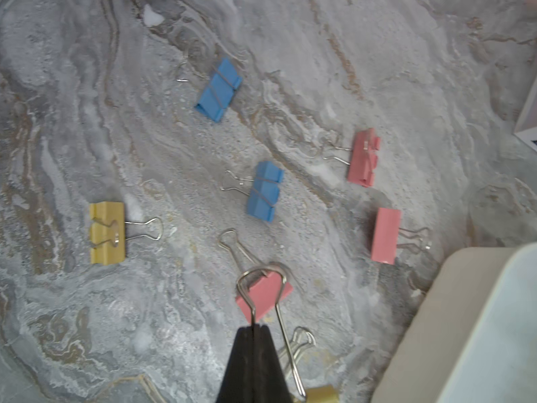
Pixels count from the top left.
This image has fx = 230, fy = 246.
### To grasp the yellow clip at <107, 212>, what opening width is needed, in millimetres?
30 mm

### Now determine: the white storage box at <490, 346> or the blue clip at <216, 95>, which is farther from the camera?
the white storage box

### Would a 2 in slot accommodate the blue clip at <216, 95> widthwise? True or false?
true

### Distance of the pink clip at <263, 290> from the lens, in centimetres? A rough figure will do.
21 cm

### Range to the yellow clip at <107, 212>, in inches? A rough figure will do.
7 in

